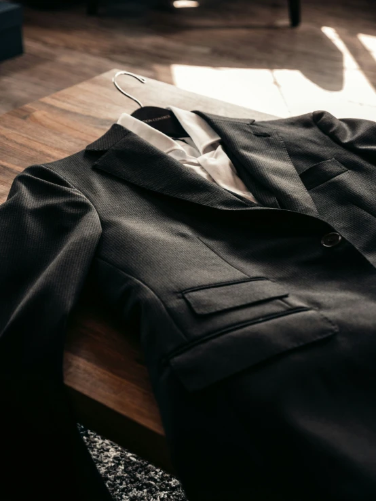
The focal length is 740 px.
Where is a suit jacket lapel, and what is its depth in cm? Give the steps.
Pixel: (158, 170)
Edge pixels: (94, 142), (249, 208)
Apparent span = sqrt((249 - 94)^2 + (208 - 142)^2) = 168 px
Actual span ≈ 23.2 cm
Distance from the camera = focal length * actual span / apparent span = 740 * 23.2 / 168 = 102.2 cm
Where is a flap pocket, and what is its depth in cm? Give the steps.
Pixel: (231, 295)
Edge pixels: (186, 300), (283, 288)
Apparent span = sqrt((283 - 186)^2 + (300 - 288)^2) = 98 px
Actual span ≈ 11.3 cm
Distance from the camera = focal length * actual span / apparent span = 740 * 11.3 / 98 = 85.3 cm
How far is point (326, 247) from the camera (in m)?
0.907
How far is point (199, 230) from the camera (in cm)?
96.7
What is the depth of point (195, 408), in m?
0.804
